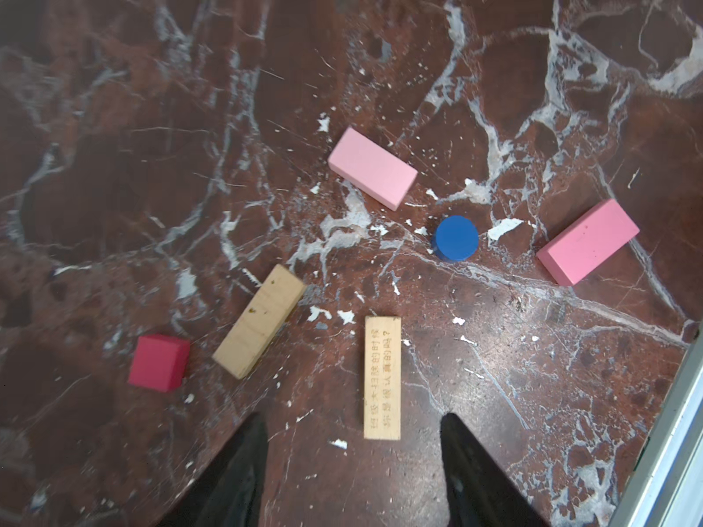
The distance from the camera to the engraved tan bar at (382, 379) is 0.200 meters.
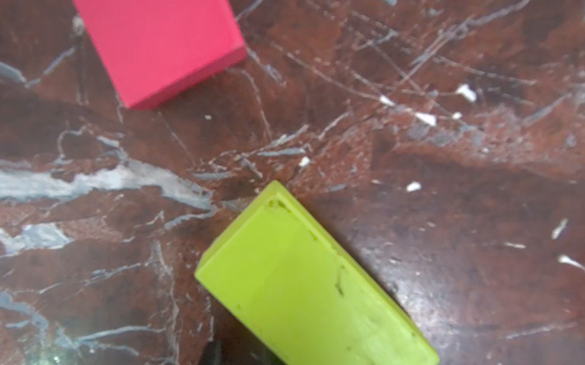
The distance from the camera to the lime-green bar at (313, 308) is 0.077 meters.
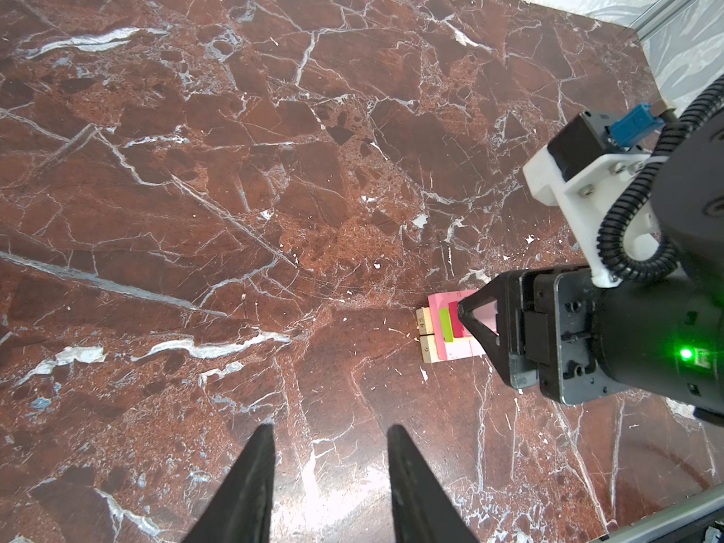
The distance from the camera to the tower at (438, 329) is 0.308 meters.
